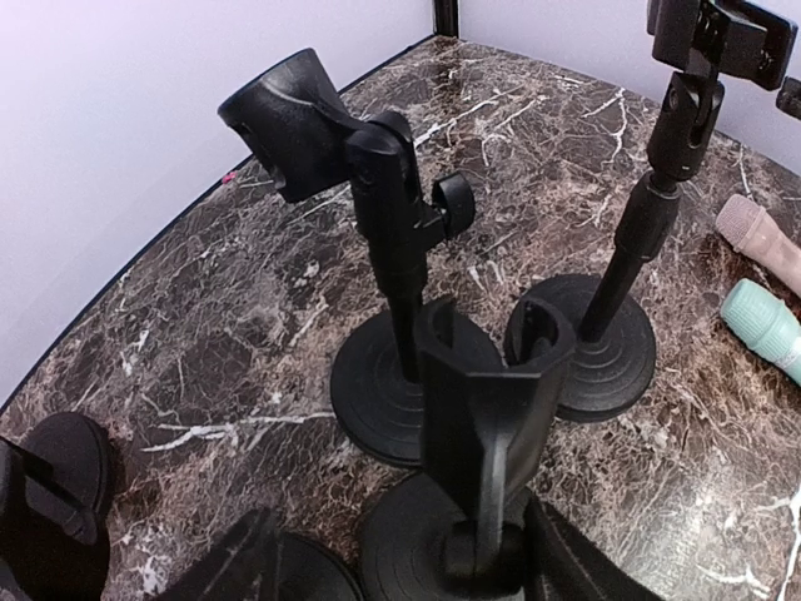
To push the round-base stand near column 613, row 368 out of the shot without it ever being centred, should the camera turn right or left? -> left
To get the round-base stand near column 613, row 368 more centred, should the arm rotate the camera a bit right? -> yes
Holding the gripper still, which way must the mint green microphone near column 760, row 319 be shifted, left or right as the camera sees it, to end up at the gripper? -> left
